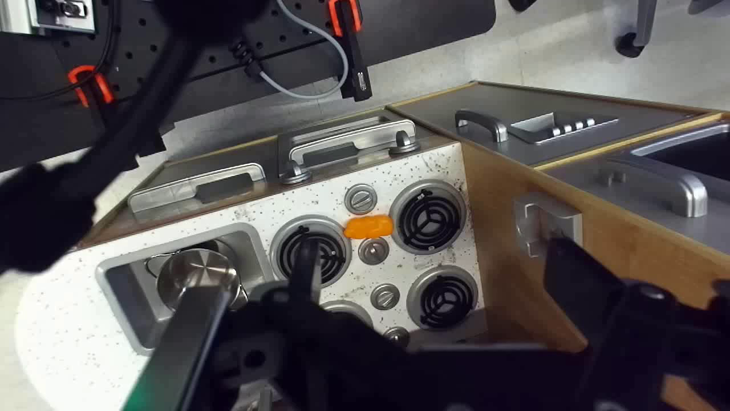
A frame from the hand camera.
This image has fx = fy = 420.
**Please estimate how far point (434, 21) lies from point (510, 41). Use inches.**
31.5 in

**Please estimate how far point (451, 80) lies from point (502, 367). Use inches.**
49.1 in

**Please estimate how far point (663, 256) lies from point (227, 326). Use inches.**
12.3 in

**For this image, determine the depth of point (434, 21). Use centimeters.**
55.8 cm

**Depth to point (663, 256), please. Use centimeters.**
29.8 cm

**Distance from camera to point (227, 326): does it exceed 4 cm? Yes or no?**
Yes

